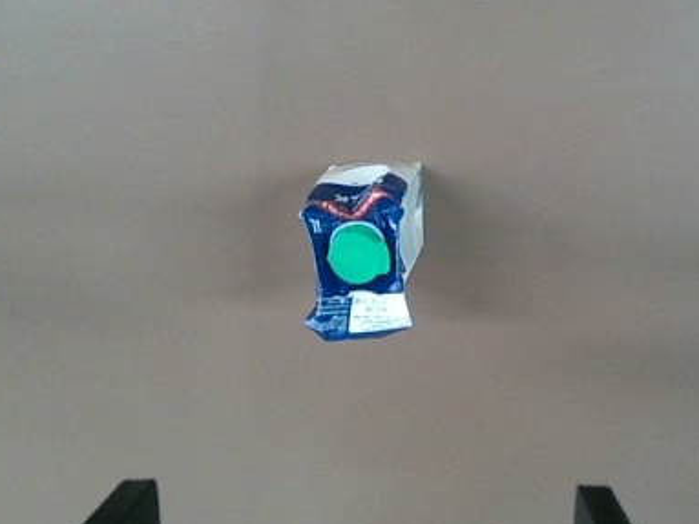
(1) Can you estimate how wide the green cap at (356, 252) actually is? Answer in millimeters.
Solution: 34
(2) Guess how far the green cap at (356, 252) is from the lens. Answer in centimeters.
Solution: 38.5
